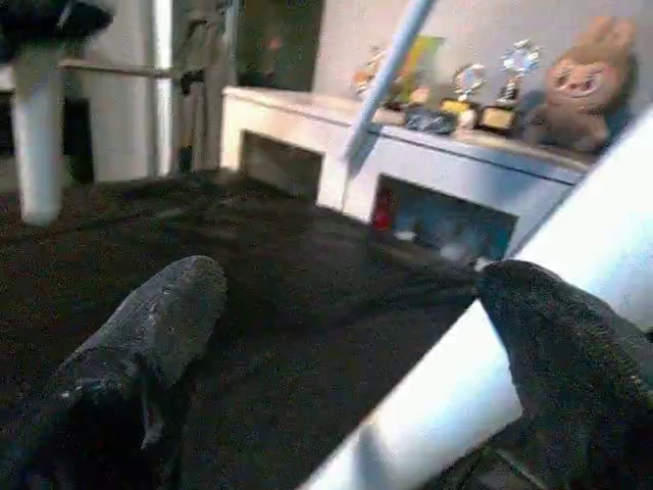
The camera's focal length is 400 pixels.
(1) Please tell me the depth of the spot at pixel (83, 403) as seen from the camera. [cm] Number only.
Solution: 5.4
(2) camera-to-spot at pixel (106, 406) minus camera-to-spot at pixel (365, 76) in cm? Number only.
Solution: -85.6
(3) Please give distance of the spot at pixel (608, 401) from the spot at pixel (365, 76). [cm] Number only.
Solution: 94.4
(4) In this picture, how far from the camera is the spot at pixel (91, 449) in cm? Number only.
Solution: 5.5
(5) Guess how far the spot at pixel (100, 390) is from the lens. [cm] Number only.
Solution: 5.6
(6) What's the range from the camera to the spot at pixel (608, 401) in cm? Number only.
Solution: 6.5
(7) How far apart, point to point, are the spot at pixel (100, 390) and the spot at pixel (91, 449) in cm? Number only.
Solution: 0.8
